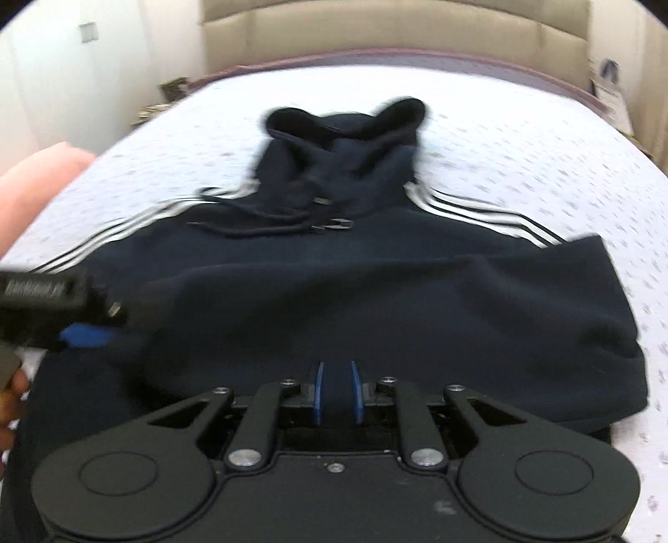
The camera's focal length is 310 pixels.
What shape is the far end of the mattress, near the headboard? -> It looks curved, like a wide arc.
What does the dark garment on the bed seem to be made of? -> It seems to be made of soft fabric.
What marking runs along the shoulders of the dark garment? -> White stripes
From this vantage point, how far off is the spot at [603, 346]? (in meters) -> 0.182 m
